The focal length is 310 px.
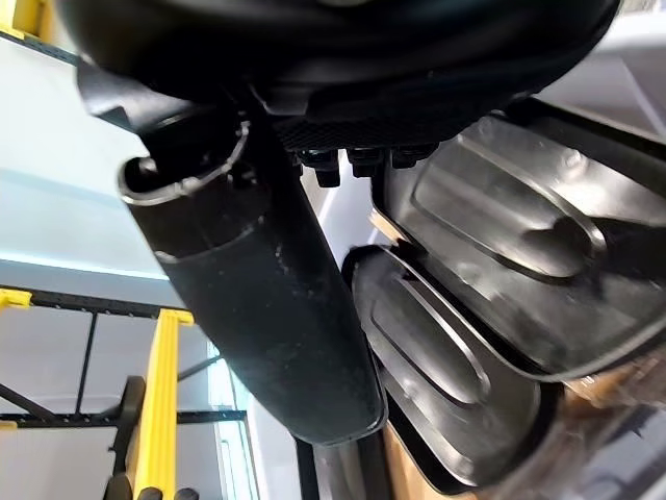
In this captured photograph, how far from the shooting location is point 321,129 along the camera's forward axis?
69mm

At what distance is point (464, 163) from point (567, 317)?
0.403ft

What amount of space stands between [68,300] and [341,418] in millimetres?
1137

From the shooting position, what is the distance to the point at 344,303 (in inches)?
2.69

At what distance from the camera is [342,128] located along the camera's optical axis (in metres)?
0.069

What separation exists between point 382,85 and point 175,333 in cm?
101.5

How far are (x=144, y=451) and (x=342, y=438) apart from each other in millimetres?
691

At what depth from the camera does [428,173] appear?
260 millimetres

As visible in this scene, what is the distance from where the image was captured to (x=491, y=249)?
0.207 m

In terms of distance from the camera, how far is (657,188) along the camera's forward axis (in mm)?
141

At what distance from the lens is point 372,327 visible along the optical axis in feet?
1.099

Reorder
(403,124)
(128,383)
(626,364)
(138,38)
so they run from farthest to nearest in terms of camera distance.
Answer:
(128,383) → (626,364) → (403,124) → (138,38)

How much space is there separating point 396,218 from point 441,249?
6.0 cm

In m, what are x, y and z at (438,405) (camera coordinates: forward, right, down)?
(0.258, 0.088, 0.121)

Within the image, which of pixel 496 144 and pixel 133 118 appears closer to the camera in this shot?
pixel 133 118

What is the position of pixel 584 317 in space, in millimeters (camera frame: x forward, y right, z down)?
(157, 127, 30)

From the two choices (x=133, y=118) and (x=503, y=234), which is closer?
(x=133, y=118)

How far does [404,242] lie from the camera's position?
278 millimetres

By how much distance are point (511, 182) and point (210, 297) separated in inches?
8.12

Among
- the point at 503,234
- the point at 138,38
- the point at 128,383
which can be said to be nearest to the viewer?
the point at 138,38

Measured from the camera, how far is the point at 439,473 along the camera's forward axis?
244mm

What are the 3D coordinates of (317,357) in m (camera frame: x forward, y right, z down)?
(0.068, -0.003, 0.022)

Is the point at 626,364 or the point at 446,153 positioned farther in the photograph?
the point at 446,153
